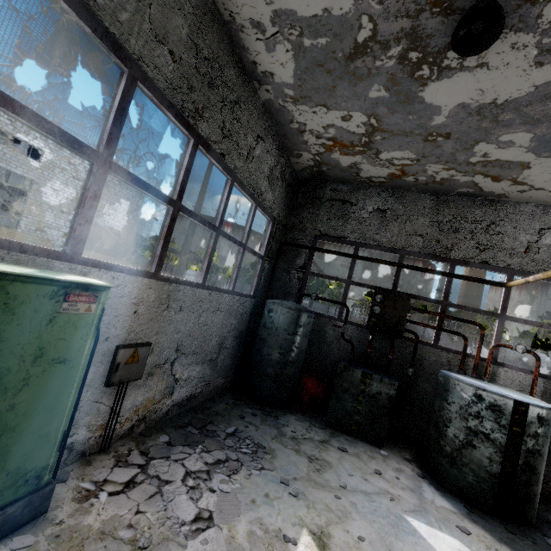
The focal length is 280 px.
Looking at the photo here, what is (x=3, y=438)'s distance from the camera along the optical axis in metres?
2.41

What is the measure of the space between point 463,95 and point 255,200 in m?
4.44

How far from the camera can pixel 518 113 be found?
4.69m

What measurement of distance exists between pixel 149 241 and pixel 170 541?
5563 cm

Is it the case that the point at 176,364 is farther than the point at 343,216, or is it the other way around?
the point at 343,216

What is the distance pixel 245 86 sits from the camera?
5.38m

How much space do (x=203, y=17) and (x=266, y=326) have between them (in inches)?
247

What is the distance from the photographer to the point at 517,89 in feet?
14.0

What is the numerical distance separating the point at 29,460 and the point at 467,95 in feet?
25.0

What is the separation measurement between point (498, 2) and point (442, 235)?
555cm

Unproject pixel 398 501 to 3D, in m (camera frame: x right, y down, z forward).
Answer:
(2.10, 3.87, 4.71)

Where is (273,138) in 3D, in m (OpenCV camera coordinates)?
(-0.05, -3.46, 6.94)

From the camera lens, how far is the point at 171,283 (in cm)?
466

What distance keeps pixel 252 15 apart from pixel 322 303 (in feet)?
138

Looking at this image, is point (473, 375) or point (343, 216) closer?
point (473, 375)

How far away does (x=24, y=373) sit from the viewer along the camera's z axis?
2455 mm

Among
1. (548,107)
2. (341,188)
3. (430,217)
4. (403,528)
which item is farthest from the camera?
(341,188)

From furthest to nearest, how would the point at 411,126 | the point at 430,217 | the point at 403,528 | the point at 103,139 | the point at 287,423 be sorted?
the point at 430,217 → the point at 287,423 → the point at 411,126 → the point at 403,528 → the point at 103,139

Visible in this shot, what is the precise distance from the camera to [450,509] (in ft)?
16.1

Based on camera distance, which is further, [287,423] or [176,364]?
[287,423]

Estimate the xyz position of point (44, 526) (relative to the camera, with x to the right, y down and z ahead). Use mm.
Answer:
(-2335, 2535, 2783)

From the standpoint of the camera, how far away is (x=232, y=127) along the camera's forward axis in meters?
5.29

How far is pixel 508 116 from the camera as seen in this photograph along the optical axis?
15.8ft
